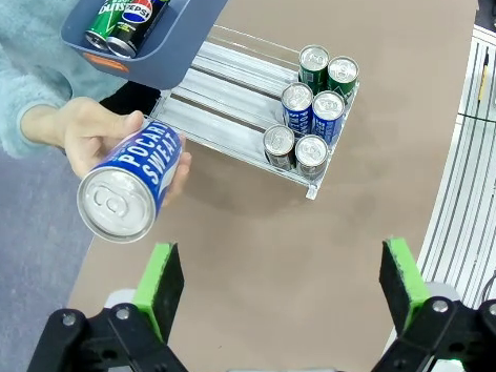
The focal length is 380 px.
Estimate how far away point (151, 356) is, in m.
0.076
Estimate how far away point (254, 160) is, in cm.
71.6
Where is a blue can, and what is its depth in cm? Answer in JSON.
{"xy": [297, 96], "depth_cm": 60.5}
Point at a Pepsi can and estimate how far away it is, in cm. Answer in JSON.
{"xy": [141, 12], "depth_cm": 51.2}
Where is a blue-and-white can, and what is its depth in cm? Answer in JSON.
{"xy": [328, 103], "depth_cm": 59.5}
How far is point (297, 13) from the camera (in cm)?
83.4
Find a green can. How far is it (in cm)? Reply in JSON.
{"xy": [314, 58], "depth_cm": 62.9}
